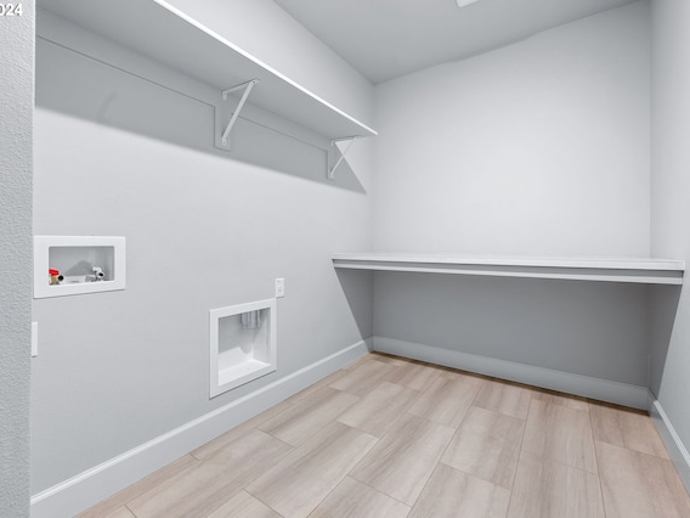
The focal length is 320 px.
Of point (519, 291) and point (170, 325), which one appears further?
point (519, 291)

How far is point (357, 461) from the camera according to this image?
1353mm

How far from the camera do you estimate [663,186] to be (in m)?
1.50

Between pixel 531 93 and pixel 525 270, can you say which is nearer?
pixel 525 270

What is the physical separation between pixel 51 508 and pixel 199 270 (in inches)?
35.7

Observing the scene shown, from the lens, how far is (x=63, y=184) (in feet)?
3.59

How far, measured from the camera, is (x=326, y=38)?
6.95 feet

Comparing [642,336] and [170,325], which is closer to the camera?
[170,325]

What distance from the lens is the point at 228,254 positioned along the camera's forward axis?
1603 mm

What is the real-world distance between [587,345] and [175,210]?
238cm

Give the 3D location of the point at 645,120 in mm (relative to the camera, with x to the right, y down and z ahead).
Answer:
(1679, -770, 1717)

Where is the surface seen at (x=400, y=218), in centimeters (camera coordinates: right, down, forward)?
(46, -33, 260)

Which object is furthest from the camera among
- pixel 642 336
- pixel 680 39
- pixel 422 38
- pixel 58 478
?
pixel 422 38

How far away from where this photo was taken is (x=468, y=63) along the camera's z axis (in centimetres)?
226

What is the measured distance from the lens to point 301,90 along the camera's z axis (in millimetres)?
1512

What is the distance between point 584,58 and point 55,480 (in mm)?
3181

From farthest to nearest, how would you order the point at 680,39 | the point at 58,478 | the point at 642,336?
the point at 642,336 → the point at 680,39 → the point at 58,478

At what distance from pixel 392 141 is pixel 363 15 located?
36.2 inches

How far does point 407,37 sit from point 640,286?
208 centimetres

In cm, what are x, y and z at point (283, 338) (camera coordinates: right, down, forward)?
(-36, 47, 191)

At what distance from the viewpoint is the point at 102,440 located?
119 centimetres

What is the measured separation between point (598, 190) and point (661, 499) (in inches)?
59.5

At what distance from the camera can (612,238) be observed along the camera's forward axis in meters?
1.80
